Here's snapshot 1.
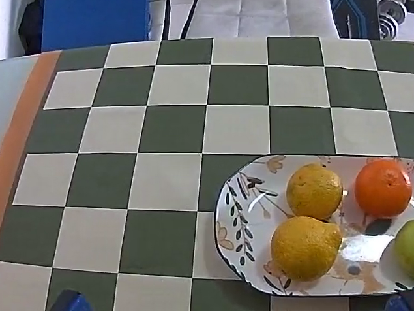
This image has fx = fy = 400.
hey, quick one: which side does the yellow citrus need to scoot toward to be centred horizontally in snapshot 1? left
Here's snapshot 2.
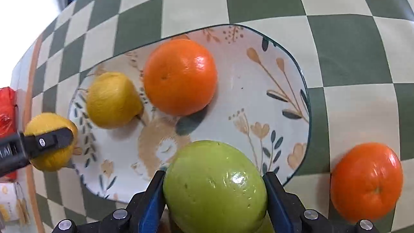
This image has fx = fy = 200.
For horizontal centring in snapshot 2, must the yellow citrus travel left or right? right
